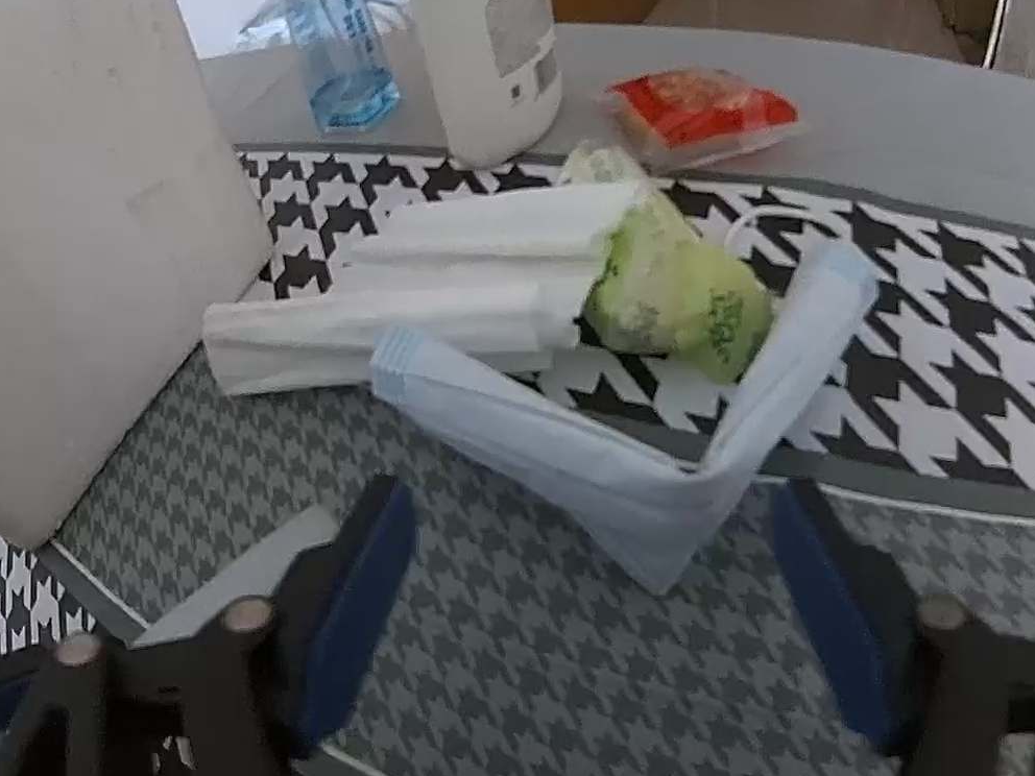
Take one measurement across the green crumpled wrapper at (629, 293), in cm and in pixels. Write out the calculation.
Actual size: about 4.0 cm
Opposite edges: (593, 332), (691, 226)
Size in pixels = sqrt((691 - 593)^2 + (332 - 226)^2) = 144 px
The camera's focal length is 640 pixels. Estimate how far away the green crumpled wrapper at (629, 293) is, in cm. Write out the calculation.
Depth = focal length * actual size / size in pixels = 640 * 4.0 / 144 = 17.8 cm
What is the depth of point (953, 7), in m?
2.07
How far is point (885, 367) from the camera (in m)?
0.18
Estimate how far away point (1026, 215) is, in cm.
22.2
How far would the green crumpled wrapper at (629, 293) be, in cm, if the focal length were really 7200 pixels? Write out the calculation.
Depth = focal length * actual size / size in pixels = 7200 * 4.0 / 144 = 200.0 cm
